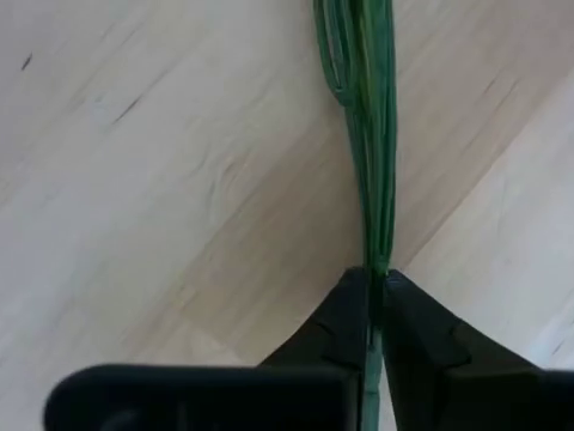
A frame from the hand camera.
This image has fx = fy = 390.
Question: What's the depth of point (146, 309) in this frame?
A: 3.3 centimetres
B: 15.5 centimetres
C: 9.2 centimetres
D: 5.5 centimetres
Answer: C

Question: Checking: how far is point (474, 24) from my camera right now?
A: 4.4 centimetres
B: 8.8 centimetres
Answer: B

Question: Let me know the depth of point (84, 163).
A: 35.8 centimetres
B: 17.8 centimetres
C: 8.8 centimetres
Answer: C

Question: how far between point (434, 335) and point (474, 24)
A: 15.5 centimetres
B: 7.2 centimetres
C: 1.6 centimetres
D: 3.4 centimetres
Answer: B

